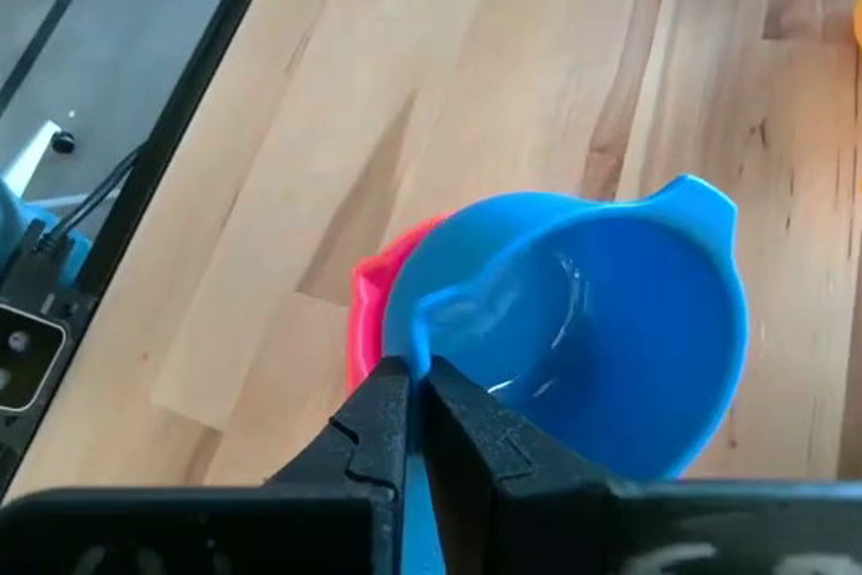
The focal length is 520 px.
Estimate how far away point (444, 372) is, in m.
0.095
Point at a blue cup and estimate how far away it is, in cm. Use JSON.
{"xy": [570, 294], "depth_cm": 14.5}
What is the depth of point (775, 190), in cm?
21.0
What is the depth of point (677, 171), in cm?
22.2
